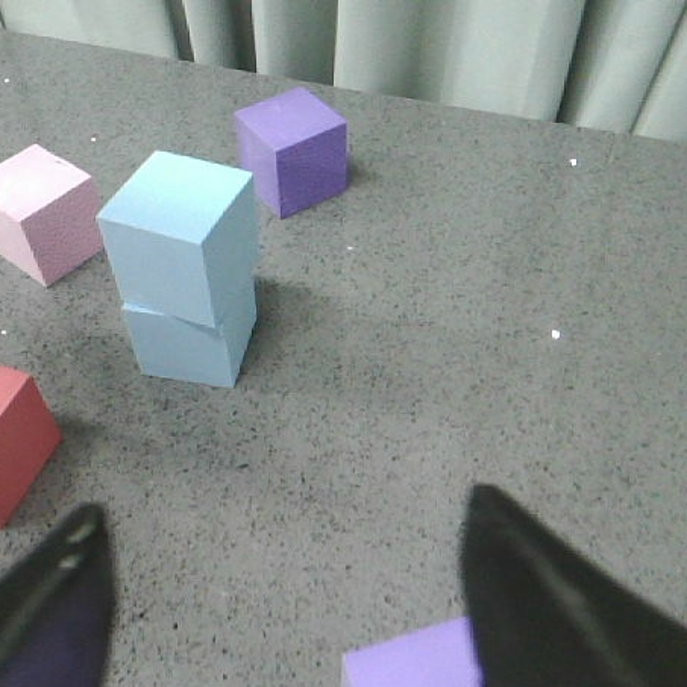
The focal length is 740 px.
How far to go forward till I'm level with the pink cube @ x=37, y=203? Approx. 38.4 centimetres
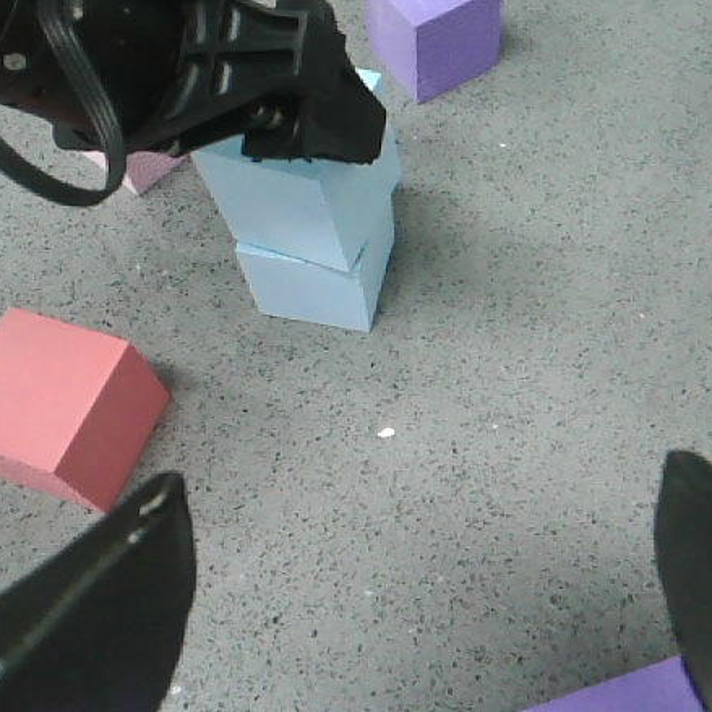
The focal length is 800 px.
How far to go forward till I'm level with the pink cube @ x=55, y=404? Approx. 19.5 centimetres
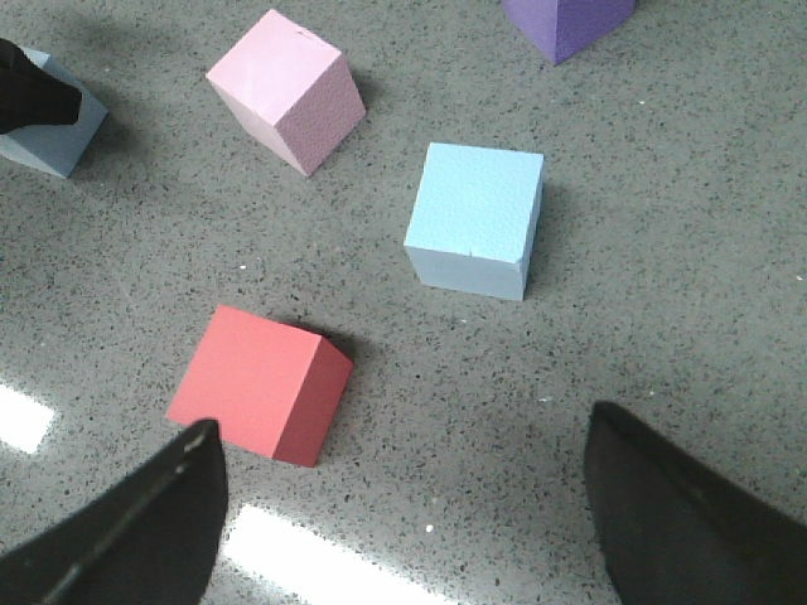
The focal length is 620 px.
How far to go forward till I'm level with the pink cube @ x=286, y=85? Approx. 27.9 centimetres
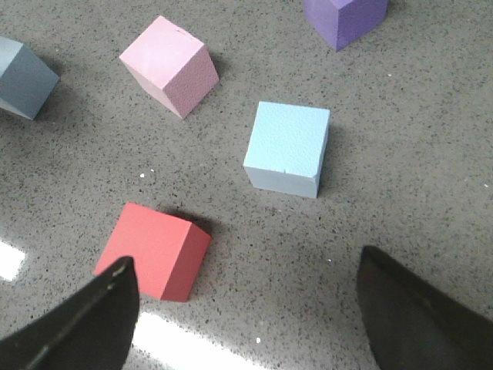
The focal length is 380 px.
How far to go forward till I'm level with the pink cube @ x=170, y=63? Approx. 26.8 centimetres
